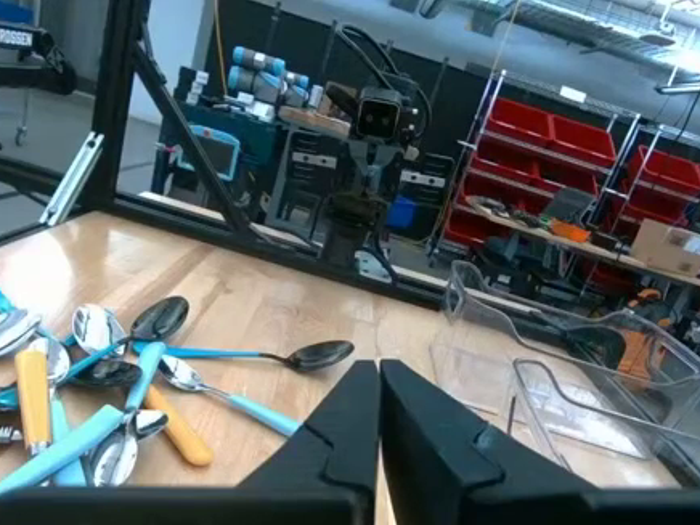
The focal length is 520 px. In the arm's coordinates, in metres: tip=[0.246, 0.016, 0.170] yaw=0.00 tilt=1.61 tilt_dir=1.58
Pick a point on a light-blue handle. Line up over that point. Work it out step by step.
Light-blue handle: at (103, 423)
Going straight down, the gripper lands: below the picture
Error right in the picture ≈ -0.104 m
Error up in the picture ≈ 0.169 m
Picture right, in the arm's axes = (cos(yaw), sin(yaw)) = (cos(0.00), sin(0.00)) = (1.000, 0.000)
Picture up, in the arm's axes = (-sin(yaw), cos(yaw)) = (0.000, 1.000)
Move = error right · picture right + error up · picture up = -0.104 · (1.000, 0.000) + 0.169 · (0.000, 1.000) = (-0.104, 0.169) m
New position = tip + move = (0.246, 0.016) + (-0.104, 0.169) = (0.142, 0.185) m
Length of the move = √((-0.104)² + 0.169²) = 0.198 m
Already lined up (within 0.02 m)? 0.198 ≥ 0.02, so no
